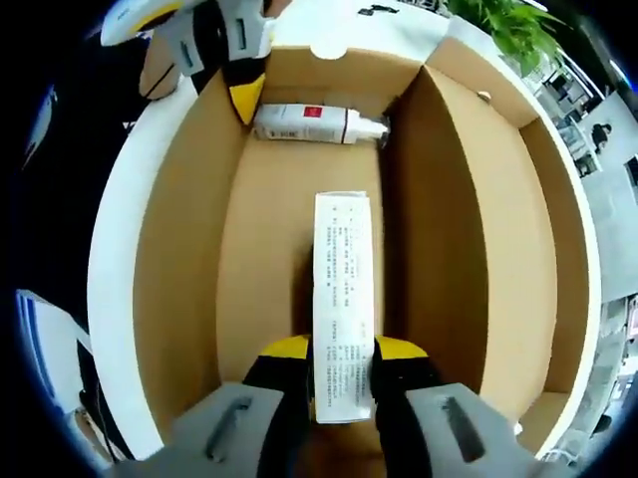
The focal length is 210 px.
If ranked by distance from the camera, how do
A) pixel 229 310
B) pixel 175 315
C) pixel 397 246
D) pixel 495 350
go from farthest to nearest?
pixel 397 246 > pixel 229 310 > pixel 175 315 > pixel 495 350

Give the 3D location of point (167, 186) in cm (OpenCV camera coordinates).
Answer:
(-8.4, -2.9, 8.0)

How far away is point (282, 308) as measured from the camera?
0.477ft

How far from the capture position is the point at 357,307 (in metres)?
0.09

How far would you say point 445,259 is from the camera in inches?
4.11

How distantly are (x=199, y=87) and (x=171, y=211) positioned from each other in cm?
10.3

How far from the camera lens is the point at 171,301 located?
8.7cm

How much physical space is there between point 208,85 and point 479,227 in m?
0.18

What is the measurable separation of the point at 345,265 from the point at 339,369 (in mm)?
49

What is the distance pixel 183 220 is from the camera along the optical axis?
0.10 meters

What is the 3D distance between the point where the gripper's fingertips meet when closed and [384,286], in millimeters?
45

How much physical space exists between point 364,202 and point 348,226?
0.01 metres

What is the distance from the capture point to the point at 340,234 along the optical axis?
0.318ft

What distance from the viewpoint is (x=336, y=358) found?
8.4cm

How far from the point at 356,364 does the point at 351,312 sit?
1.02 inches

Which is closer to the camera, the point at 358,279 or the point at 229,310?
the point at 358,279

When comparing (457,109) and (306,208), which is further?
(306,208)

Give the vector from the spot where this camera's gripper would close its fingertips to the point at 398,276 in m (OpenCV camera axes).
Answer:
(0.039, -0.030, 0.028)

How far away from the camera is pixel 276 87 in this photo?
0.14m

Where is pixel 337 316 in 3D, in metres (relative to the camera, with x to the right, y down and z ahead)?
(0.002, 0.032, 0.089)

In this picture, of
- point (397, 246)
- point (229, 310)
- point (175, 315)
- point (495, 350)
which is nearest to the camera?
point (495, 350)

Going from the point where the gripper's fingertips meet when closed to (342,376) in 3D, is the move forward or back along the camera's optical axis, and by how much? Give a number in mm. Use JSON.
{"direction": "back", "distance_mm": 45}

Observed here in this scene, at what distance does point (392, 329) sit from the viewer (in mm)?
147

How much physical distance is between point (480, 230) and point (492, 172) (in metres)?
0.05

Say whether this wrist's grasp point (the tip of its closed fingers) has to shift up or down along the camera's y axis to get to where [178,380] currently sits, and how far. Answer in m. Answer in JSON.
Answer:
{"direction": "down", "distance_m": 0.025}

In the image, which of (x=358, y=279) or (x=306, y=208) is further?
(x=306, y=208)

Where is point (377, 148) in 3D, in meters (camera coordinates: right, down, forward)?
(0.042, -0.090, 0.184)
